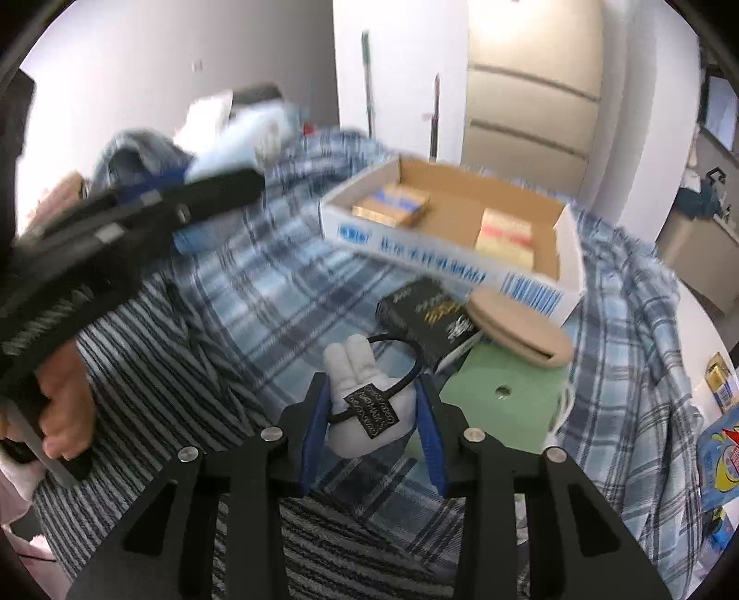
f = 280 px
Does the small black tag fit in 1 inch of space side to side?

yes

